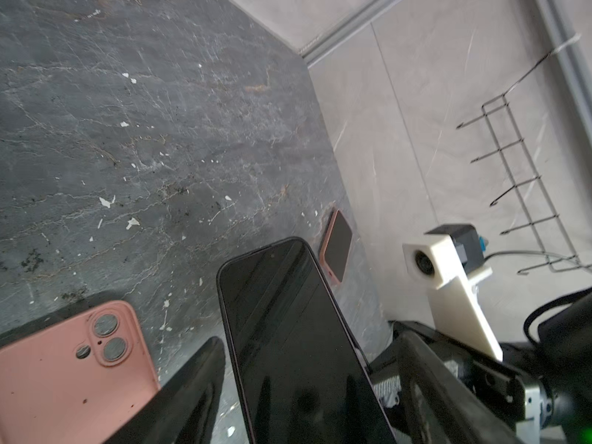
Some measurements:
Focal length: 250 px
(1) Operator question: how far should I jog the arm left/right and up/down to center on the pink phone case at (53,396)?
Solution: 15.8 centimeters to the left and 7.4 centimeters down, roughly.
